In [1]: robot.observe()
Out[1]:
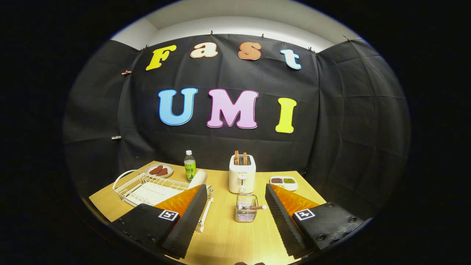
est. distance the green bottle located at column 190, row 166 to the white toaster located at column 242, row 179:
27.0 centimetres.
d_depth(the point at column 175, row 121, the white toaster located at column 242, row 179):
29.2 centimetres.
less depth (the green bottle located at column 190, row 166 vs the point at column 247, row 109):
The green bottle located at column 190, row 166.
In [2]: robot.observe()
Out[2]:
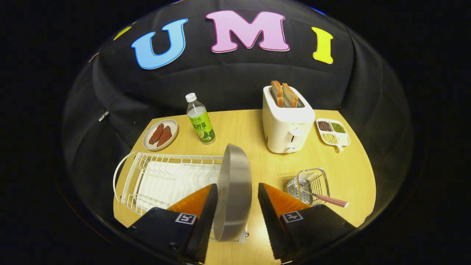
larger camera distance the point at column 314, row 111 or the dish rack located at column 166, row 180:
The point at column 314, row 111.
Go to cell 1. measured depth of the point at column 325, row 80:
80.6 centimetres.
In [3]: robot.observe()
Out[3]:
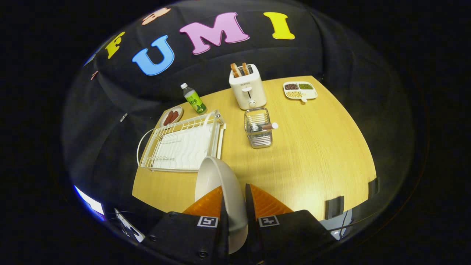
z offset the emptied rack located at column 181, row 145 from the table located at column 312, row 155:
19.6 centimetres.
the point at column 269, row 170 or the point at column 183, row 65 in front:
The point at column 269, row 170.
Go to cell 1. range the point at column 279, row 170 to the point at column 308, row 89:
84.8 centimetres.
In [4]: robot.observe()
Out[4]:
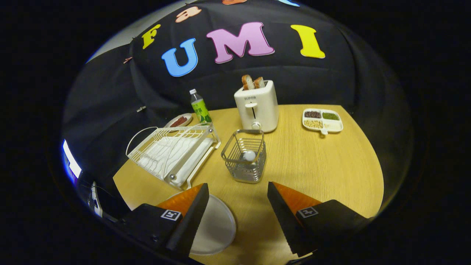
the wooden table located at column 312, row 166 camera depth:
24.7 centimetres.
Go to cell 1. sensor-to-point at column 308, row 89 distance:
85.6 centimetres.
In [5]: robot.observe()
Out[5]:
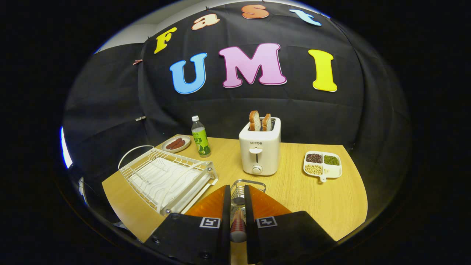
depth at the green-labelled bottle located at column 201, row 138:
48.6 centimetres.
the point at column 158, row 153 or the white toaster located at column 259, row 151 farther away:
The point at column 158, row 153.
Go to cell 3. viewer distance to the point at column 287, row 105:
46.4 centimetres.
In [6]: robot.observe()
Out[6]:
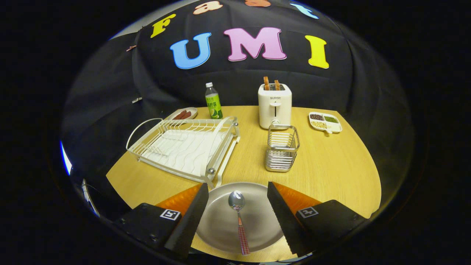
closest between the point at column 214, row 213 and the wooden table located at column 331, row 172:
The point at column 214, row 213.
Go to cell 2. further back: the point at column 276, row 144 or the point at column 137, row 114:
The point at column 137, row 114.
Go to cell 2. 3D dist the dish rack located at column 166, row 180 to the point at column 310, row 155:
49.9 centimetres.
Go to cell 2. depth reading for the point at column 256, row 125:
47.5 centimetres.
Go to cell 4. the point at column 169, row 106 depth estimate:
89.5 centimetres.
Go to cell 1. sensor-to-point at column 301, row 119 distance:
87.0 centimetres.
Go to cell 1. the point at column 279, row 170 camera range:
89.7 centimetres.
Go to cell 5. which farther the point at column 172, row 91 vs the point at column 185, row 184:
The point at column 172, row 91.
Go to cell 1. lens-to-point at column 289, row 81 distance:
82.7 centimetres.
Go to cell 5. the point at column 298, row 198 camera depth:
26.4 centimetres.
